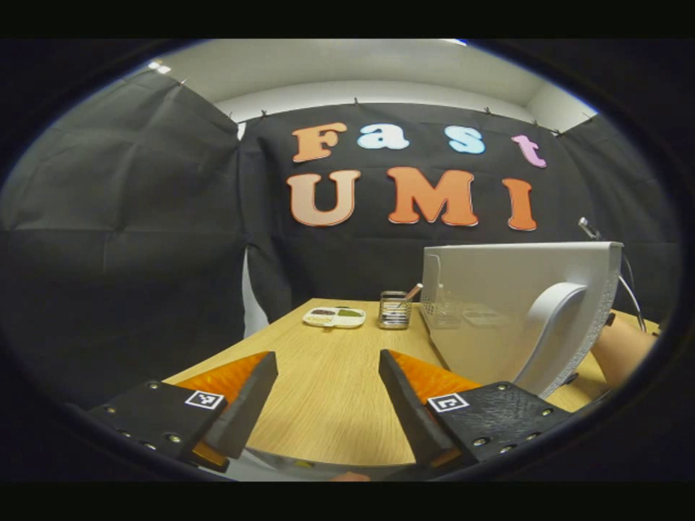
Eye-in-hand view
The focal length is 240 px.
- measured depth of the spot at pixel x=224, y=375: 0.10 m
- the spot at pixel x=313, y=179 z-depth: 0.98 m
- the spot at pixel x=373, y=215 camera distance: 0.94 m
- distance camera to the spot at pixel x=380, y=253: 0.94 m
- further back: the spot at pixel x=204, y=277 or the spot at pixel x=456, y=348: The spot at pixel x=204, y=277
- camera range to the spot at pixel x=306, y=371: 0.34 m
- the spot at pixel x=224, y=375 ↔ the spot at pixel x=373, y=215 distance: 0.90 m
